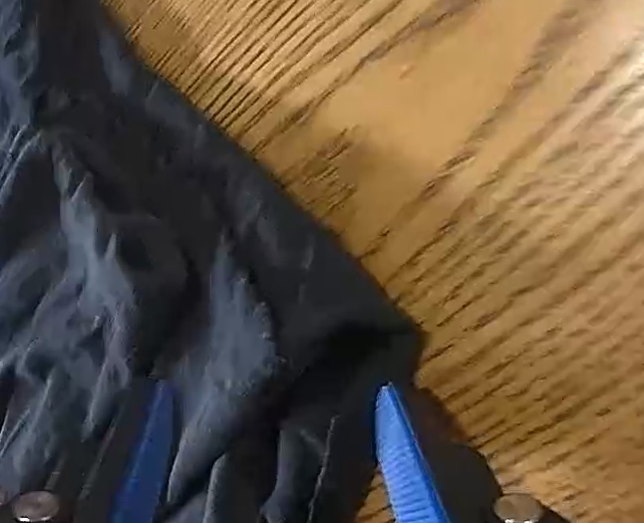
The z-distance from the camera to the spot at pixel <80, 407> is 7.5 inches.
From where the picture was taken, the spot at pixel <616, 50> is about 4.2 inches away.
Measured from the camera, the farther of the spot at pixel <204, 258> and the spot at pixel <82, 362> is the spot at pixel <82, 362>.
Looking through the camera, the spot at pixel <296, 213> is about 6.1 inches away.
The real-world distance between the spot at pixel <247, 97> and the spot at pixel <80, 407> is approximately 4.6 inches.
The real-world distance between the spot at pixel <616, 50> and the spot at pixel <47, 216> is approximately 7.7 inches.
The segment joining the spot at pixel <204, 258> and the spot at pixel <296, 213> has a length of 1.2 inches.
